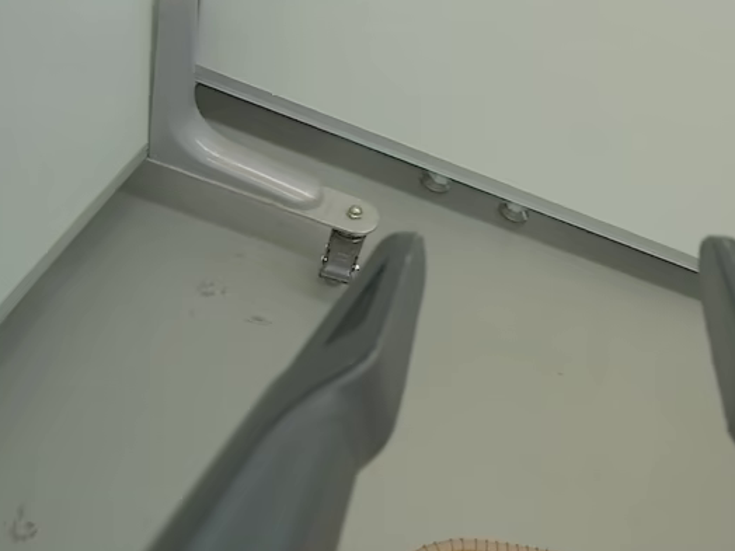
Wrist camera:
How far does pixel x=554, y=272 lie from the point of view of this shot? Pixel x=554, y=272 sits about 789 millimetres away.
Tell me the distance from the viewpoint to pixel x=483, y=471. About 608 millimetres.
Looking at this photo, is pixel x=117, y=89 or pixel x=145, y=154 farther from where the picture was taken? Pixel x=145, y=154 is deeper.
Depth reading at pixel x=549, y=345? It's about 716 millimetres away.
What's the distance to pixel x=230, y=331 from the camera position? Looks like 649 millimetres.
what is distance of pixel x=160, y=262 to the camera The depth is 678 millimetres.
